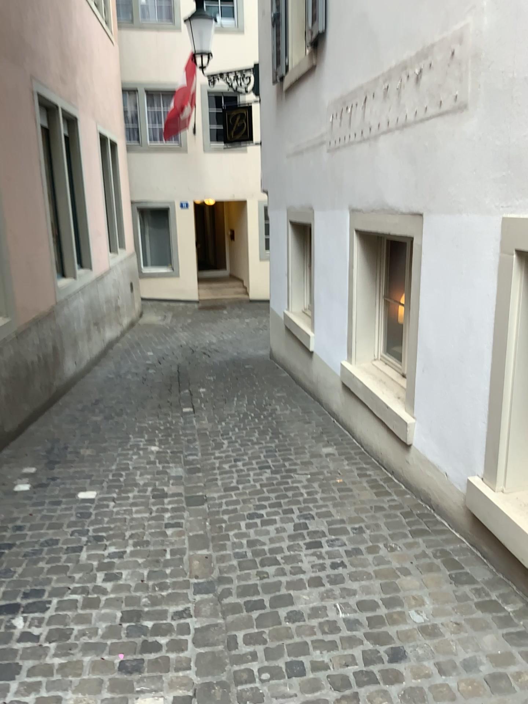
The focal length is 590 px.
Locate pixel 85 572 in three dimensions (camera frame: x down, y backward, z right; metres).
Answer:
(1.03, -2.66, -0.81)

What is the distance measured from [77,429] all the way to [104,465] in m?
0.89

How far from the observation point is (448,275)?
287 centimetres

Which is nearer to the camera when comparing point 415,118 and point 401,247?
point 415,118

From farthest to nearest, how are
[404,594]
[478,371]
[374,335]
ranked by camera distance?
[374,335]
[478,371]
[404,594]

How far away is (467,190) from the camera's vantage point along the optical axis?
103 inches

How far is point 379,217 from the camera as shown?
163 inches

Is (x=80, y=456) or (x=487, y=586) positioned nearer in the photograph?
(x=487, y=586)

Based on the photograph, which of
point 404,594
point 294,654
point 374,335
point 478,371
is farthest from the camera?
point 374,335

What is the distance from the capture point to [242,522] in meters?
3.11

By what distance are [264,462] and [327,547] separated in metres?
1.24

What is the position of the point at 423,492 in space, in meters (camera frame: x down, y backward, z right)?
(0.82, -3.25, 0.89)

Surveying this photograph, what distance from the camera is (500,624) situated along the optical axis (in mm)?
2174

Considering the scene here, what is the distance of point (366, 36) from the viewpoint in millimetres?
3773

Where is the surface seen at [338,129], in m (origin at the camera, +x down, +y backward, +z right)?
(-1.63, -4.43, 0.57)

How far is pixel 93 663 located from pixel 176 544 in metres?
0.86

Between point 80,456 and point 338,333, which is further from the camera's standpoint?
point 338,333

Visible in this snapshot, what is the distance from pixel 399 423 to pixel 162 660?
2008 mm

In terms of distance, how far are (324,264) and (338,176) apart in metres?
0.70

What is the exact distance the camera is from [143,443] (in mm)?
4473

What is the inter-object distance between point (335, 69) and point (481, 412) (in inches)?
121

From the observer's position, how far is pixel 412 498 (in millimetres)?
3281

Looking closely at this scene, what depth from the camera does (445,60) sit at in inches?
107
